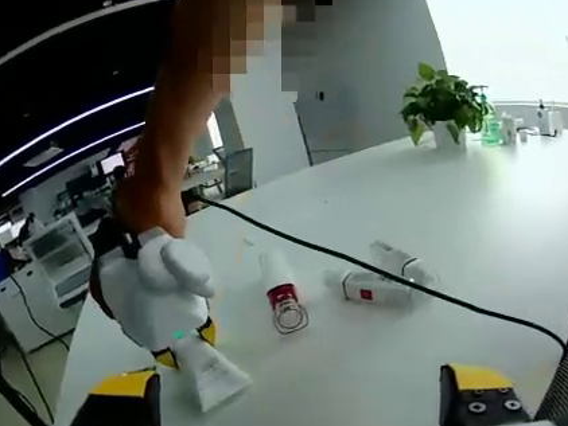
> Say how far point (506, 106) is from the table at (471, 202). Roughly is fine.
207 cm
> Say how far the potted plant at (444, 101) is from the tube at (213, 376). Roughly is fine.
109 cm
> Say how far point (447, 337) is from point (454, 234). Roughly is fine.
23 cm
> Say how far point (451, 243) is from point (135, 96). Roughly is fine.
526 cm
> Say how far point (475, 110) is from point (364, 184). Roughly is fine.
58 cm
